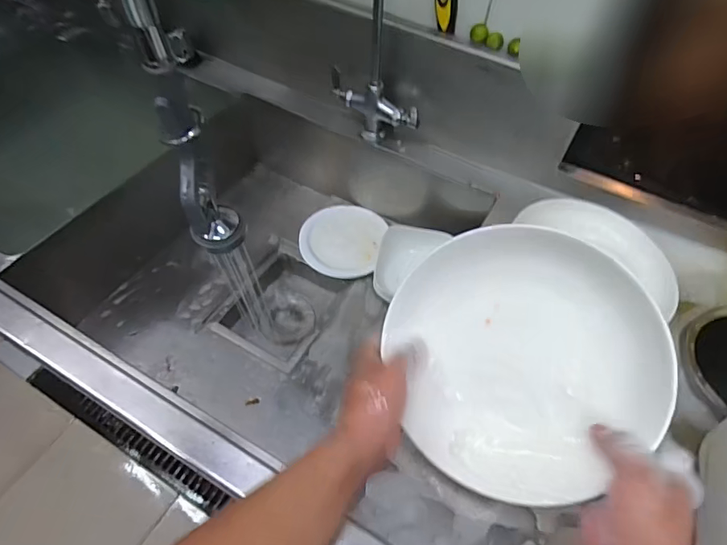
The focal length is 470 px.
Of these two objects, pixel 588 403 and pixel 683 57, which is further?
pixel 683 57

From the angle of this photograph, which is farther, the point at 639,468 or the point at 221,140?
the point at 221,140

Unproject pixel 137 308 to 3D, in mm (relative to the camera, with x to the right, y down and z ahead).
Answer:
(-422, 67, 875)

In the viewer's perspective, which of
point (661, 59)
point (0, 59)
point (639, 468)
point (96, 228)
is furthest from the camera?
point (661, 59)

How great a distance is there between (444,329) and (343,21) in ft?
2.000

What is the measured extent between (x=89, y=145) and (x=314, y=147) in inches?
33.58

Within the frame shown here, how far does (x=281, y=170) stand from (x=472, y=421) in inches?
29.80

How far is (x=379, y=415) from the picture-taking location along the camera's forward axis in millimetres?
430

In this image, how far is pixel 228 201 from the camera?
1.051 metres

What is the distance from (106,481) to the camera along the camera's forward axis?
161.6cm

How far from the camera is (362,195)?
1.017 m

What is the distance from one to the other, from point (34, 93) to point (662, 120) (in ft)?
5.421

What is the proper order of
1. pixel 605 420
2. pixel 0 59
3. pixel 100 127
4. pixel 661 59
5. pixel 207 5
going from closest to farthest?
pixel 605 420, pixel 207 5, pixel 0 59, pixel 661 59, pixel 100 127

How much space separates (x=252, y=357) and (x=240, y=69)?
0.628 metres

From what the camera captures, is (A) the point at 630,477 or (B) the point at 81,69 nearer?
(A) the point at 630,477

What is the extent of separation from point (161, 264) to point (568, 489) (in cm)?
79.8

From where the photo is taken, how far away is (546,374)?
1.502 feet

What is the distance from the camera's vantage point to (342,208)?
40.07 inches

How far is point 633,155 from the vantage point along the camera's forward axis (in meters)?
1.336

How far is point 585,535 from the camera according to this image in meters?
0.398

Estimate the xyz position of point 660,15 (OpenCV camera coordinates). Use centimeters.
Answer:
(74.8, -64.7, 118.2)

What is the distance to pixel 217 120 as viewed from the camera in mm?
1113

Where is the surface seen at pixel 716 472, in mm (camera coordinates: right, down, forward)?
(389, 220, 518)
